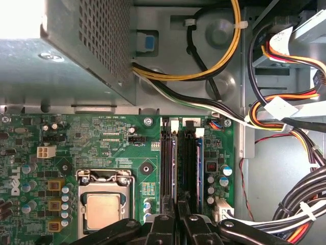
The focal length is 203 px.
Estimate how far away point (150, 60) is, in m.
0.197
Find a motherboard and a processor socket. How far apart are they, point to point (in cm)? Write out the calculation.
Motherboard: pixel (102, 142), depth: about 18.6 cm
Processor socket: pixel (104, 209), depth: about 17.9 cm
Difference in the image plane: about 5.9 cm
Depth difference = 18.6 - 17.9 = 0.7 cm
Total distance = sqrt(difference in the image plane^2 + depth difference^2) = sqrt(5.9^2 + 0.7^2) = 5.9 cm
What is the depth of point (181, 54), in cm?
19.7
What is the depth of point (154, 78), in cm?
16.8
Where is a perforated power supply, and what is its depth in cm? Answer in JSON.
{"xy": [76, 51], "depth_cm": 6.2}
